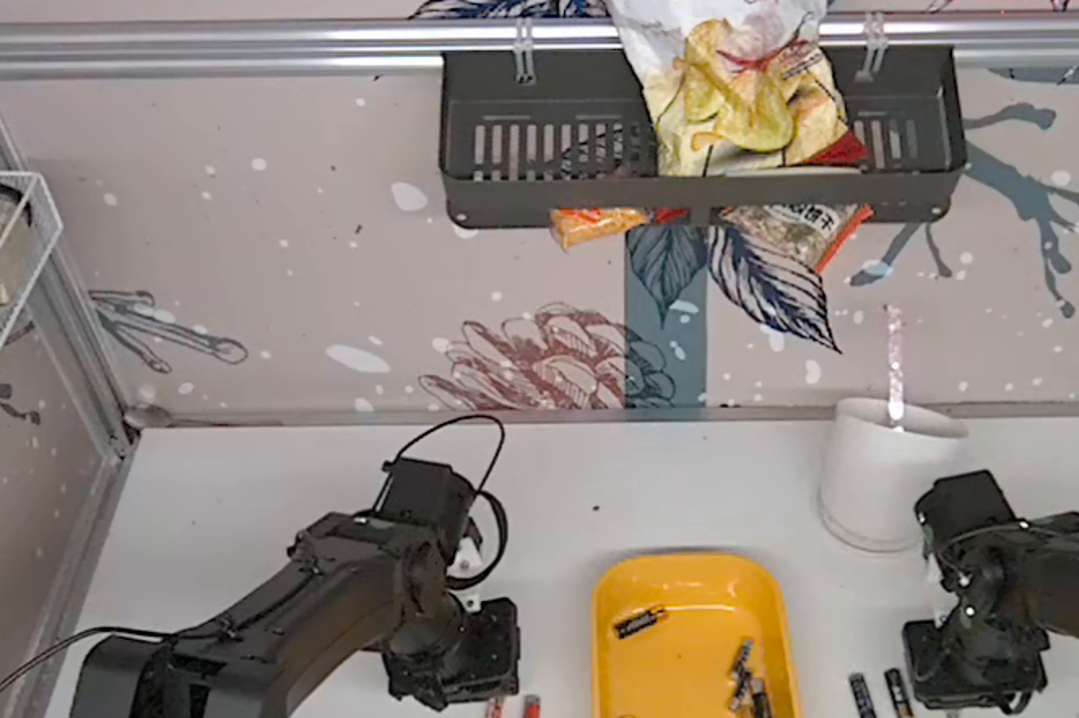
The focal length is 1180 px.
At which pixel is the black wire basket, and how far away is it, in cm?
(520, 145), 96.0 cm
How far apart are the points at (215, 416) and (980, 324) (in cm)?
81.4
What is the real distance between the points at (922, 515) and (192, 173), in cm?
71.6
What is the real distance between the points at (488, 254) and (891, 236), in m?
0.393
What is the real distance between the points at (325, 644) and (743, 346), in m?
0.708
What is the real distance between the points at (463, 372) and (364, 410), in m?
0.120
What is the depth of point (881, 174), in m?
0.958
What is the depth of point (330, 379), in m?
1.250
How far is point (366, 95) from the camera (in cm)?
102.1
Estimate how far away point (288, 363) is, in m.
1.237
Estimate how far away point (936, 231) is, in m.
1.144
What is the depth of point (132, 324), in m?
1.196
